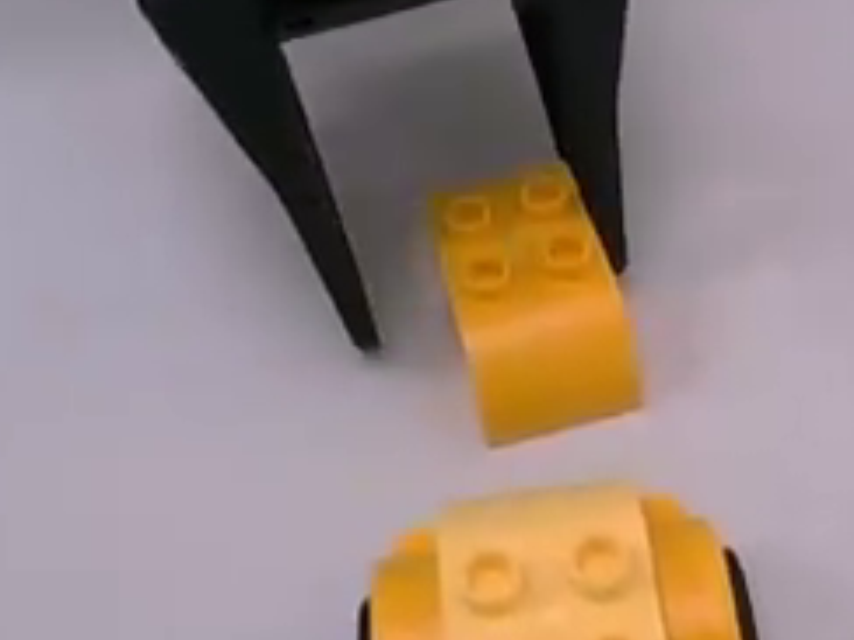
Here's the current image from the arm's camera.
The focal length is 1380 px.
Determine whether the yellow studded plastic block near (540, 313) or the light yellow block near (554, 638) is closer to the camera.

the light yellow block

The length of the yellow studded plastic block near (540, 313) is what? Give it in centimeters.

5 centimeters

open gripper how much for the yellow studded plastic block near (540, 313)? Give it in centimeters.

3 centimeters

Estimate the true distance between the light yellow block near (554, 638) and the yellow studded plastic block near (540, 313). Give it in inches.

3 inches

